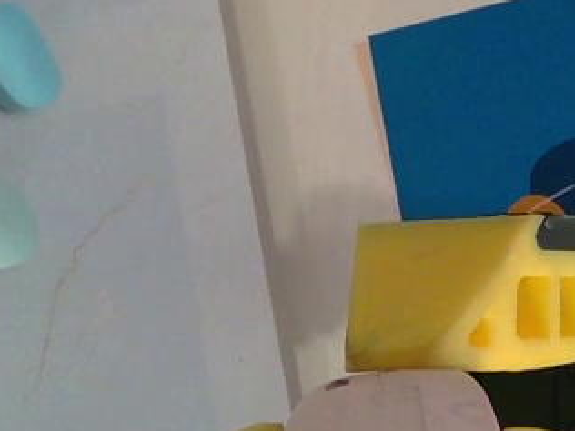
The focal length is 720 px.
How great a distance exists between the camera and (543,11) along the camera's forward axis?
2.237ft

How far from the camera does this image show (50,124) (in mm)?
457

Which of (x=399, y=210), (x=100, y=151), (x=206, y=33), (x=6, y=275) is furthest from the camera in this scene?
(x=399, y=210)

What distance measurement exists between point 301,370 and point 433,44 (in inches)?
14.56

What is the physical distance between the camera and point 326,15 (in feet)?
2.508

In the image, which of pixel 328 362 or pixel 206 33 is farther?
pixel 328 362

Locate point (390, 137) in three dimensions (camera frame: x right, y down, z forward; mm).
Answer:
(108, -82, 738)

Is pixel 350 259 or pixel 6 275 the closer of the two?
pixel 6 275

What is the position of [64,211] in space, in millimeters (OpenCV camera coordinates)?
(-132, -2, 454)

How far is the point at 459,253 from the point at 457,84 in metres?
0.634

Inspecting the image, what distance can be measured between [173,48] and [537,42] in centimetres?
35.0

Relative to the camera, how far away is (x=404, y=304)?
10.7cm

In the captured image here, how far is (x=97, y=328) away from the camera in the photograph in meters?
0.461

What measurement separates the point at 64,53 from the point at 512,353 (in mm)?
434

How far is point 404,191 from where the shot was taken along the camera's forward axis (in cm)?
73.2

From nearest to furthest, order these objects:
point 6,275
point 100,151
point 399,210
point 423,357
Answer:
point 423,357 → point 6,275 → point 100,151 → point 399,210

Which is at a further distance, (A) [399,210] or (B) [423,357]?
(A) [399,210]

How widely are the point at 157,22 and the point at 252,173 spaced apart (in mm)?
228

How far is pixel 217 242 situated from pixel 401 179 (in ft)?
0.705

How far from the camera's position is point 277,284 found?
30.78 inches

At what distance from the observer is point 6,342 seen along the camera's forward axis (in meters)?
0.391

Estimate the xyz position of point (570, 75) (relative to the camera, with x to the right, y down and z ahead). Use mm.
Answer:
(278, -138, 672)

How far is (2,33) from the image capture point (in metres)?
0.397
